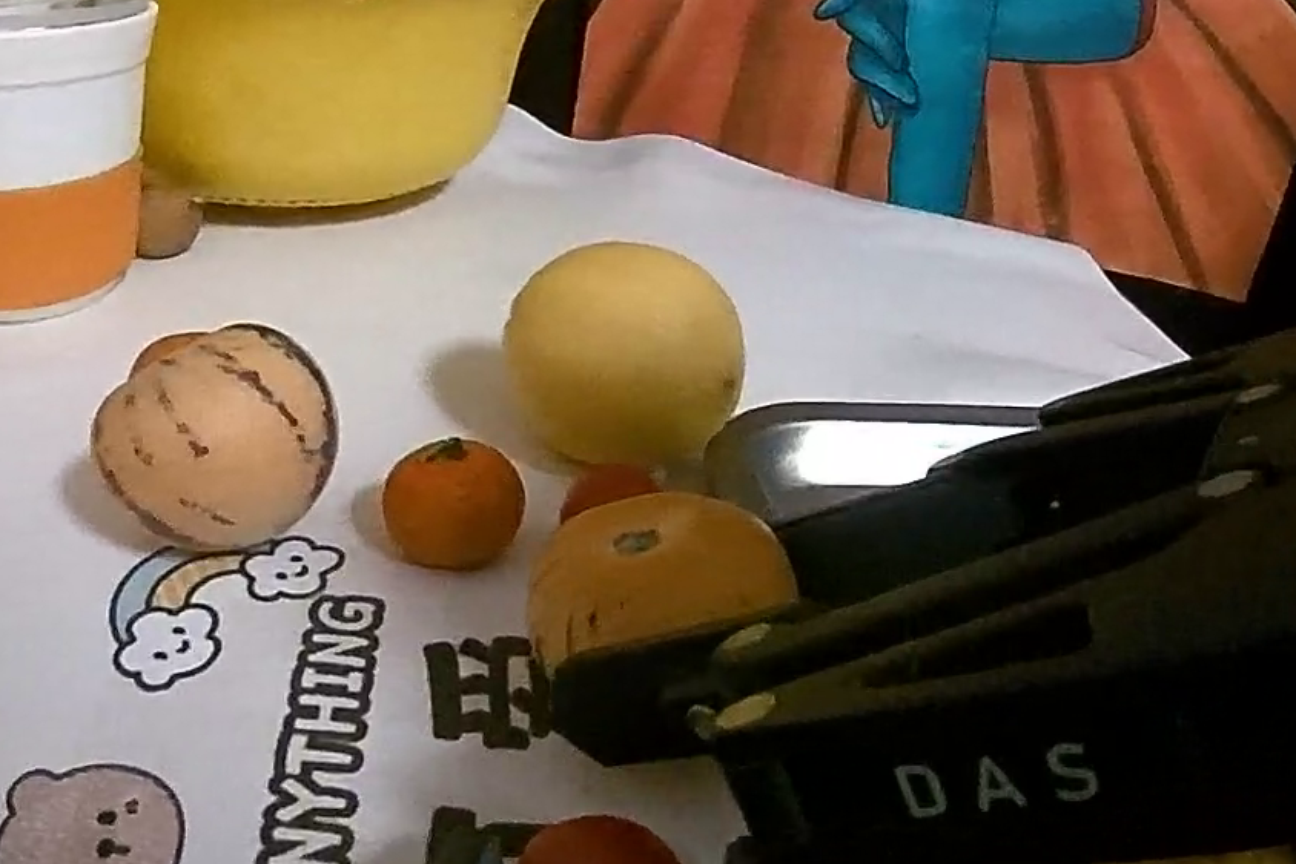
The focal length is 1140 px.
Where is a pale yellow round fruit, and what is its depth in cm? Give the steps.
Pixel: (621, 336)
Edge pixels: (505, 354), (743, 354)
Size in pixels = 743 - 505 = 238 px
True size ~ 5.6 cm
Depth = focal length * true size / size in pixels = 1140 * 5.6 / 238 = 26.8 cm
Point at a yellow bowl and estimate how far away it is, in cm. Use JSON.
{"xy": [297, 86], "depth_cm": 34.4}
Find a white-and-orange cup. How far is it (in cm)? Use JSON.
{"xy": [25, 59], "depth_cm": 26.0}
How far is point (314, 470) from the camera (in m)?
0.221
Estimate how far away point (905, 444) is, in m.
0.297
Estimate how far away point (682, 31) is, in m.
0.723
